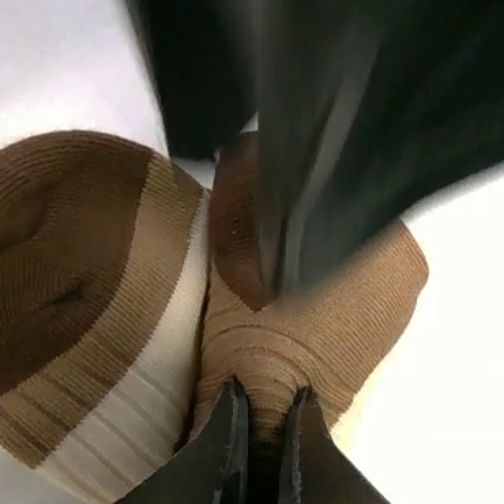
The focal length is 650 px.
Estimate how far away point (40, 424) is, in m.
0.14
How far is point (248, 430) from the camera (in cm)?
11.5
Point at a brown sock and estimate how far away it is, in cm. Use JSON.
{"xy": [63, 286], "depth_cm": 13.9}
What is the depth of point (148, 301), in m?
0.15
